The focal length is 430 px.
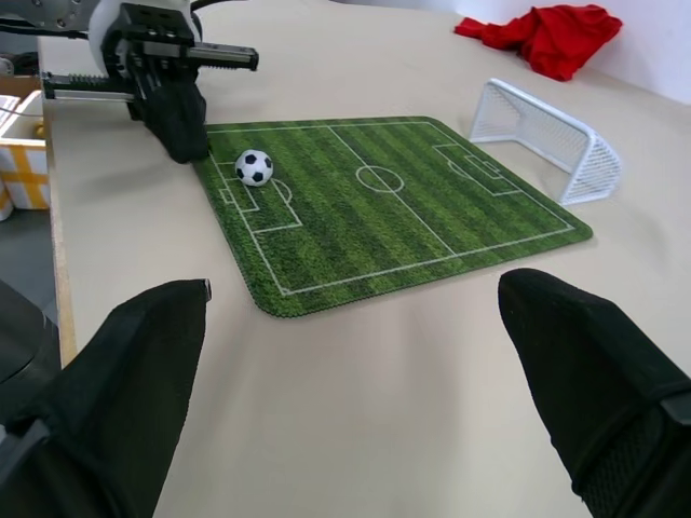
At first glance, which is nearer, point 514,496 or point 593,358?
point 593,358

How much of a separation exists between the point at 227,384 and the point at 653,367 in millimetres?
134

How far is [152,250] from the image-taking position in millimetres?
207

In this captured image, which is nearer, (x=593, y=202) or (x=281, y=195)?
(x=281, y=195)

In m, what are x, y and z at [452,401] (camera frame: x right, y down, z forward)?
(0.044, 0.057, 0.166)

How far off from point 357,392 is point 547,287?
9.9 centimetres

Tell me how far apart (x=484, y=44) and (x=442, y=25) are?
0.12 metres

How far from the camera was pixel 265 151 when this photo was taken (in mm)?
302

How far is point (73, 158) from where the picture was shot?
25.9 centimetres

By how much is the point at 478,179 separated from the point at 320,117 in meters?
0.14

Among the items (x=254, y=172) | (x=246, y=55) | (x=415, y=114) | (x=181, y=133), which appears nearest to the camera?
(x=181, y=133)

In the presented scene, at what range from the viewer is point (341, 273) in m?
0.21

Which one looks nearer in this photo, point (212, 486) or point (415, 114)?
point (212, 486)

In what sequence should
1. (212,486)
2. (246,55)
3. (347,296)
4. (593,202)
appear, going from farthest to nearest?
(593,202) > (246,55) > (347,296) > (212,486)

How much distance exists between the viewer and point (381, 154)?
1.070 ft

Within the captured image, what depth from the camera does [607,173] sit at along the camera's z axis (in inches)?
12.04

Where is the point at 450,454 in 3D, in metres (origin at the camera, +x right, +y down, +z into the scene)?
(0.039, 0.070, 0.149)

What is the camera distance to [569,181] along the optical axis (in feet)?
0.98

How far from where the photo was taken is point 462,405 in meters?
0.17

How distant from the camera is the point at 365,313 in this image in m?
0.20

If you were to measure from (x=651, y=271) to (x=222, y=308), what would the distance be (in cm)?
25.2

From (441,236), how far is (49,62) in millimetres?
373

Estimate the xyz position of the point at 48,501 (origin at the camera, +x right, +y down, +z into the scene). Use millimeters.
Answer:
(-34, 29, 49)
